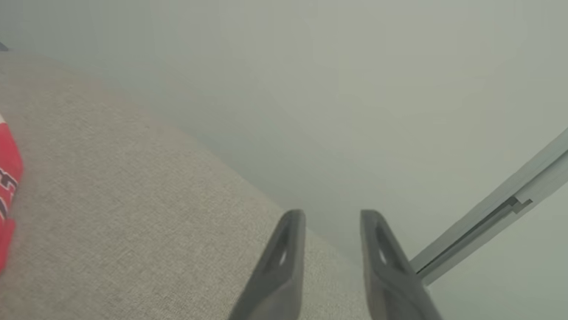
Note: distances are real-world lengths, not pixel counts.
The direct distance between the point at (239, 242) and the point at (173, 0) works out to 19.8 inches.
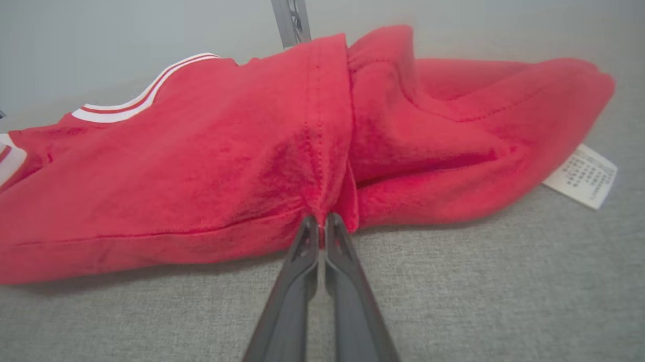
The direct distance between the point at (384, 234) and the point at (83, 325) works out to 6.2 inches.
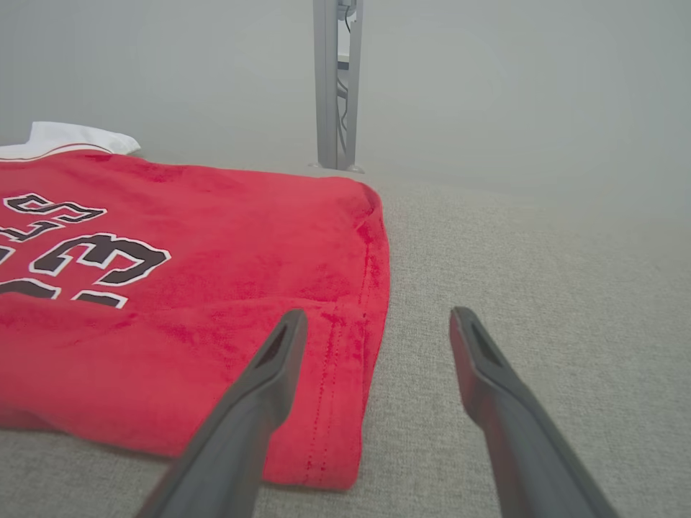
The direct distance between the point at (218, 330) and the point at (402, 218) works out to 6.8 inches.
